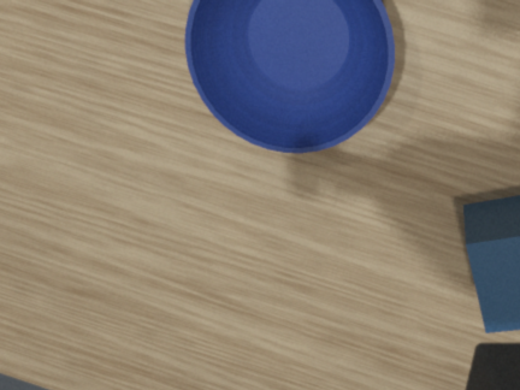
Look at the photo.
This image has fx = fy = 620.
**Left or right of the claw is the bowl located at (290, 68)?**
Right, I think.

**Do you know how far the fingertips are from point (226, 3) (millimeters)?**
I'd put it at 239 mm.

**What forward distance along the gripper's pointing direction separates the fingertips from the bowl (millimeters)?**
It's 243 mm.

